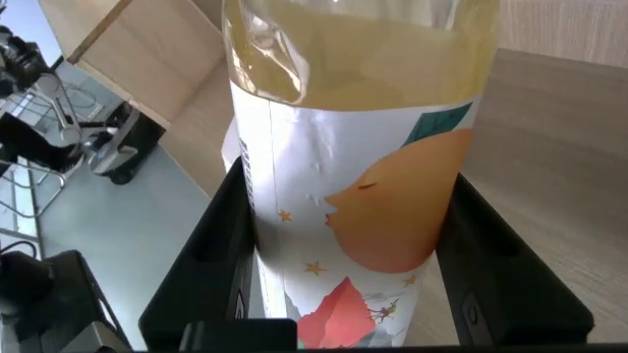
Looking at this photo, what's the depth of the spot at pixel (x=150, y=285), in meters? Digits only. -> 1.702
Compute the depth of the spot at pixel (x=293, y=201) in camera coordinates. Report lengths in meters. Digits only. -> 0.085
So how far is the spot at pixel (x=352, y=300) from the spot at pixel (x=65, y=235), in meters? Digits only. -> 2.903
Estimate how far from the lens the spot at pixel (x=26, y=279) is. Report lengths in meters. Digits only. -> 0.488
Range to the spot at pixel (x=335, y=218), in meters? Digits only. -> 0.087
Estimate the camera's range to the spot at pixel (x=352, y=300). Report lengths in meters. Digits only. -> 0.108
